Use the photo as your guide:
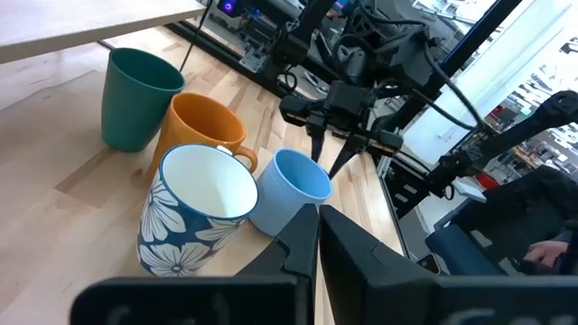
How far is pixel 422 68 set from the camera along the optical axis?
0.38 metres

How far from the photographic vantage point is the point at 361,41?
1.363 ft

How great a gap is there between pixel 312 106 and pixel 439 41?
181mm

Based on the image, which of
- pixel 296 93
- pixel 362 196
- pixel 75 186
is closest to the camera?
pixel 75 186

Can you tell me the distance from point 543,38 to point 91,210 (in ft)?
14.70

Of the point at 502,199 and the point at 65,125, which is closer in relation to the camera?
the point at 65,125

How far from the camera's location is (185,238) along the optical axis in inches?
8.50

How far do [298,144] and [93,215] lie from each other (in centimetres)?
44.2

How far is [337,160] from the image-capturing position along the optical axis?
0.44m

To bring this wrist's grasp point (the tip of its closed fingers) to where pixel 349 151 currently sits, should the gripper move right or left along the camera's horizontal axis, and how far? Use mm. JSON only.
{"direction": "right", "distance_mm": 73}

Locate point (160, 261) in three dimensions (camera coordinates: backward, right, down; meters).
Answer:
(-0.235, -0.106, 0.077)

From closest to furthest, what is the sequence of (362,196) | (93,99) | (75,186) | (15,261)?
(15,261) → (75,186) → (93,99) → (362,196)

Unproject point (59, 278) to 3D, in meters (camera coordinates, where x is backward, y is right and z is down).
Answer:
(-0.210, -0.169, 0.082)

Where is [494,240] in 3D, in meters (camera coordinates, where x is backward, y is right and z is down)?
(-1.777, 1.244, 0.458)

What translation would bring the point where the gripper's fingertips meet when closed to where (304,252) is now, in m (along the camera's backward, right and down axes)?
(0.041, -0.007, 0.001)

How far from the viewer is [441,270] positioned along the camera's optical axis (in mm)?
480

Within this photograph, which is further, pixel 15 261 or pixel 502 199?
pixel 502 199

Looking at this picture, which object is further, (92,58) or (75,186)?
(92,58)

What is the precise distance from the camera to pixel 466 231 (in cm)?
186.7

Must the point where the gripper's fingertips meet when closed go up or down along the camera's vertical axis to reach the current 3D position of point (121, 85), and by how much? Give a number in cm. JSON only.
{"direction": "up", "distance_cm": 9.7}

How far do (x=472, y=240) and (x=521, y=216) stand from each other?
310mm

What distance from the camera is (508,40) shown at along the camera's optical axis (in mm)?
3451

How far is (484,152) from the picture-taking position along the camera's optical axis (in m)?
0.81

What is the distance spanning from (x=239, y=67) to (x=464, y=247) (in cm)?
171.8

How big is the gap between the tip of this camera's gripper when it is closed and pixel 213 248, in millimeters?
151

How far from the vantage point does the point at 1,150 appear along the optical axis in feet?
0.81

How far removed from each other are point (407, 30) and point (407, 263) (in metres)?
0.39
